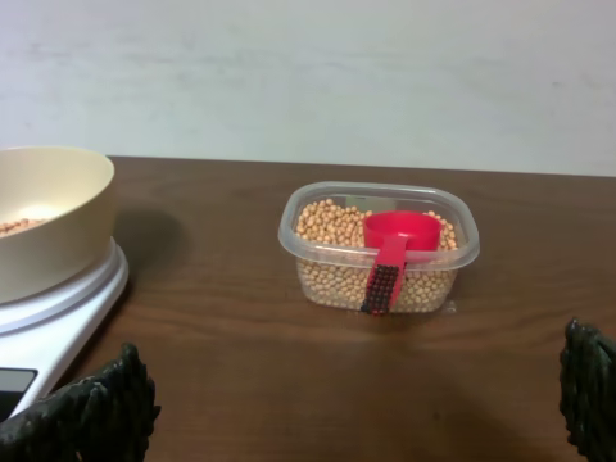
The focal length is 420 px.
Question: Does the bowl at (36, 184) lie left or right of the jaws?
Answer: left

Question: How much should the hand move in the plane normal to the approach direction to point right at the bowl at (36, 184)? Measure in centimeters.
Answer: left by 27.9 centimeters, down by 4.7 centimeters

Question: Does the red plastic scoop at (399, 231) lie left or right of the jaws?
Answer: right

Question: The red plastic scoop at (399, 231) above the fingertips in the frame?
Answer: yes

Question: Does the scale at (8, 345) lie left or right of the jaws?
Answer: left

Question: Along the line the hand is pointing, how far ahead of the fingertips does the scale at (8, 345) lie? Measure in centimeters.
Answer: around 14.7 centimeters

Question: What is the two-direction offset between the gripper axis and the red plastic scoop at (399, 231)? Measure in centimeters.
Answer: right by 4.6 centimeters, down by 7.6 centimeters

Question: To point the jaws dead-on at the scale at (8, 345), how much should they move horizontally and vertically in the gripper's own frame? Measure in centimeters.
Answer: left by 22.7 centimeters, down by 11.7 centimeters

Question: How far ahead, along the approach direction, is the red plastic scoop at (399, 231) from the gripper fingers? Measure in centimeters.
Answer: around 24.6 centimeters

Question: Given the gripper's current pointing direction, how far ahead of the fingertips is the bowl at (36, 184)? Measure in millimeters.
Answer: around 282 millimeters

